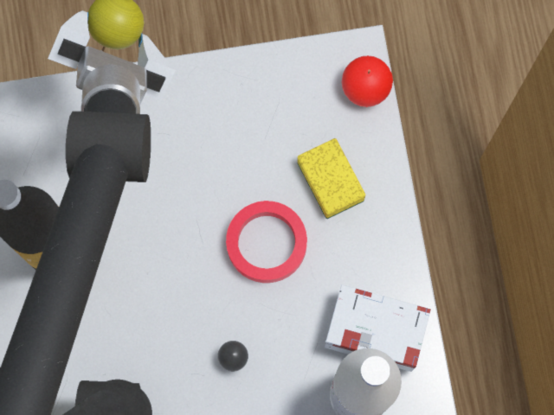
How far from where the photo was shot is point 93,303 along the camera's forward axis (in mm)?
1603

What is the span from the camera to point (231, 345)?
5.093 ft

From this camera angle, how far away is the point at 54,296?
3.260ft

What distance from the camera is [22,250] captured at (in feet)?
4.742

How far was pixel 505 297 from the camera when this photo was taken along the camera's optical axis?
8.169 ft

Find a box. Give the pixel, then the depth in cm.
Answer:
(377,326), 153.1 cm

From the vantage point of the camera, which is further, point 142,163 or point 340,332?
point 340,332

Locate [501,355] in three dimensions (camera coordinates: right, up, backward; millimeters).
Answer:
(455, -301, -2462)

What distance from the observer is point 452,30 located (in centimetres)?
262.9

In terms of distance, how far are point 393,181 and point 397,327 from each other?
0.215 meters

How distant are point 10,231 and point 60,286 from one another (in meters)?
0.428

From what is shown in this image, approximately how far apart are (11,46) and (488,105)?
103.4cm

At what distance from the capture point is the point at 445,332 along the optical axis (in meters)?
2.474

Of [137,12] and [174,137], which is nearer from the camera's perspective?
[137,12]

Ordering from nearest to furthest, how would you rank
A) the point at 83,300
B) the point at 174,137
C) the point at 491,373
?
1. the point at 83,300
2. the point at 174,137
3. the point at 491,373

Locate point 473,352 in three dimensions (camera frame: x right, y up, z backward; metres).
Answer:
(0.398, -0.294, -2.464)

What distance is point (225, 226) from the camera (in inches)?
64.02

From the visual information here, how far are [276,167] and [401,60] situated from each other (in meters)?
1.039
